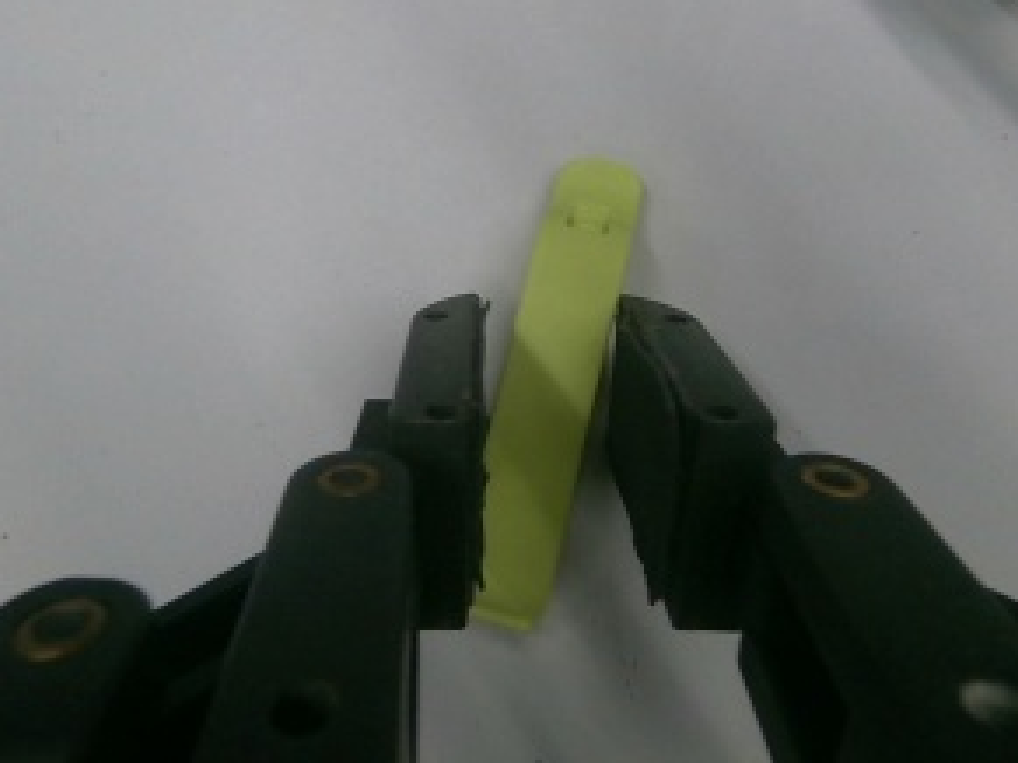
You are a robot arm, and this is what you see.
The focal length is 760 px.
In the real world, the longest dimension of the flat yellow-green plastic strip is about 2.6 inches.
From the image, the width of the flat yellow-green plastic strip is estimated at 0.4 inches.
